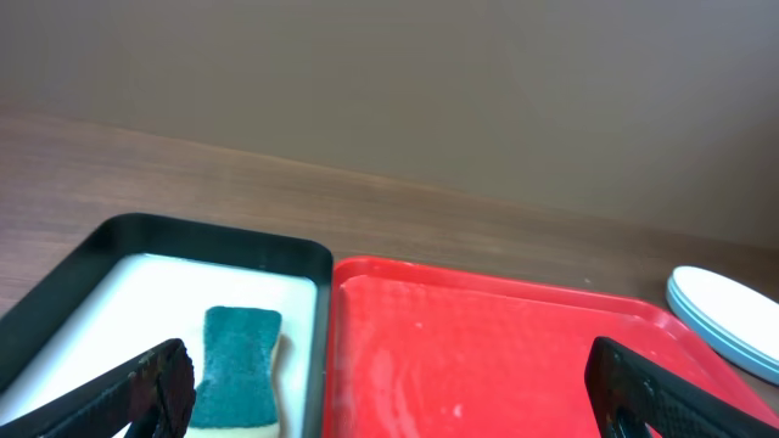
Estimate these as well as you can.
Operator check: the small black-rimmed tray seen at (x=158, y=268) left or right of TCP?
left

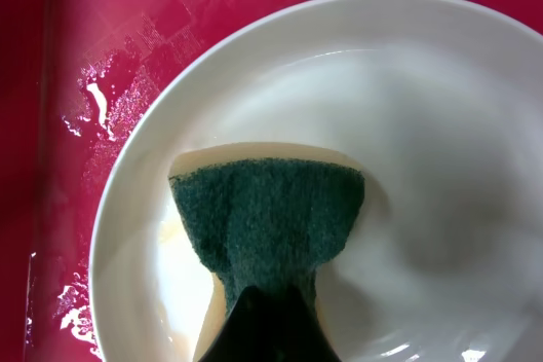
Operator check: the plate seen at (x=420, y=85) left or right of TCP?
right

